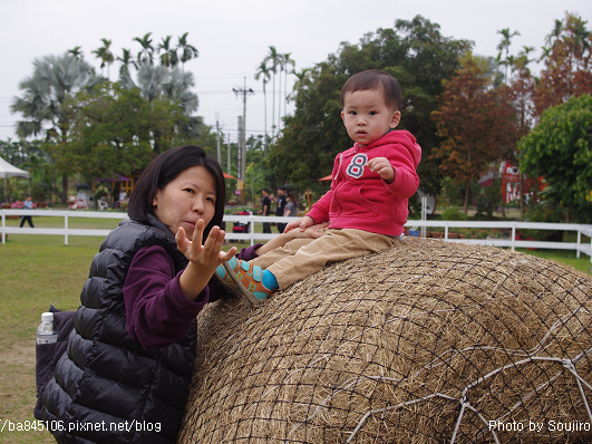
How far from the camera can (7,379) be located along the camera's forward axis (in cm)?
474

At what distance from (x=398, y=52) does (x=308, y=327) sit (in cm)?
2842

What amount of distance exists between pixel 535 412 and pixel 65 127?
49.0 meters

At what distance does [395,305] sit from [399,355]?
240 millimetres

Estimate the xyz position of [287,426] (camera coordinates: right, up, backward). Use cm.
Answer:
(-3, -70, -179)

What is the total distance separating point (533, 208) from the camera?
1907 cm

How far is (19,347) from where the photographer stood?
568 centimetres

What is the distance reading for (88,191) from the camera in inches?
1949

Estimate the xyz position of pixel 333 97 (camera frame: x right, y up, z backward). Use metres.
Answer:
(2.00, 6.56, -27.60)

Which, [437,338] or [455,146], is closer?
[437,338]

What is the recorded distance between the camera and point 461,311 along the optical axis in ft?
7.03

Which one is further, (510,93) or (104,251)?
(510,93)

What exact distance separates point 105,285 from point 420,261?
145 cm

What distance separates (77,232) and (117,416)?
13747 millimetres

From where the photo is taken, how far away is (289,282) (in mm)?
2752

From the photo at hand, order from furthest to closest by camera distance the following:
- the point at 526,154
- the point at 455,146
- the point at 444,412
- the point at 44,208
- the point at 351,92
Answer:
1. the point at 44,208
2. the point at 455,146
3. the point at 526,154
4. the point at 351,92
5. the point at 444,412

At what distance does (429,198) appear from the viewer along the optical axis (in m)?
33.1

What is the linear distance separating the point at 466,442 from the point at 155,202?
1.66 m

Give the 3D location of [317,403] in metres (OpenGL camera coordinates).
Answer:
(0.07, -0.63, -1.82)

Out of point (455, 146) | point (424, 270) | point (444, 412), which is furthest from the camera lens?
point (455, 146)

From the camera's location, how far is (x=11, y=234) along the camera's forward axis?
710 inches

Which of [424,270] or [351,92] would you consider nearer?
[424,270]

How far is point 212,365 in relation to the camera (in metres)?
2.44
